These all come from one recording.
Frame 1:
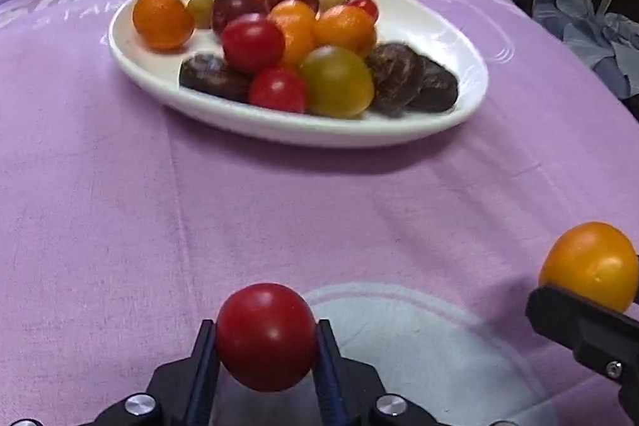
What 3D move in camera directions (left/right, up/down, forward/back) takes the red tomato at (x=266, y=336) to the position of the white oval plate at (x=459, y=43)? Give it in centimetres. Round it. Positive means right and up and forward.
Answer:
[+15, +17, +13]
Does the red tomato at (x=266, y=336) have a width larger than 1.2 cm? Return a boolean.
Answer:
true
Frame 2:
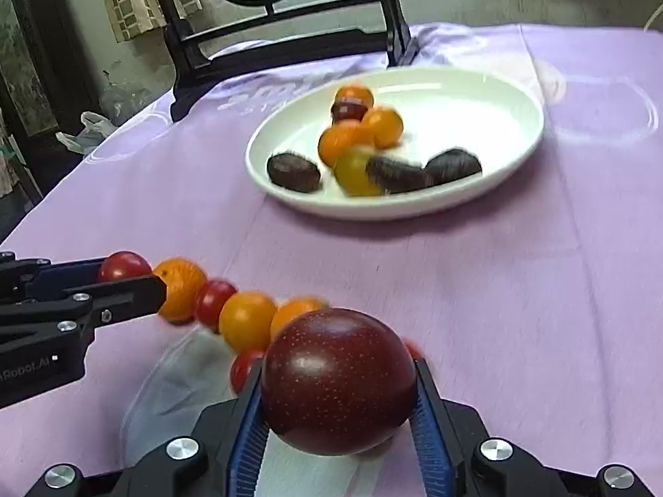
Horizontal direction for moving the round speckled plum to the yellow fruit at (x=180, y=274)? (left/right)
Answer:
left
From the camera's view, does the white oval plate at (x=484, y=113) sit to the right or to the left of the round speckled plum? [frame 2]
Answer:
right
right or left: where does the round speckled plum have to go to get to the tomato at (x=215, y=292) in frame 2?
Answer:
left
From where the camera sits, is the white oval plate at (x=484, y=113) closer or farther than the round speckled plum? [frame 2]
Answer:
farther
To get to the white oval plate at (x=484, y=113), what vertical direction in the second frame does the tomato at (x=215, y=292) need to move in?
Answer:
up
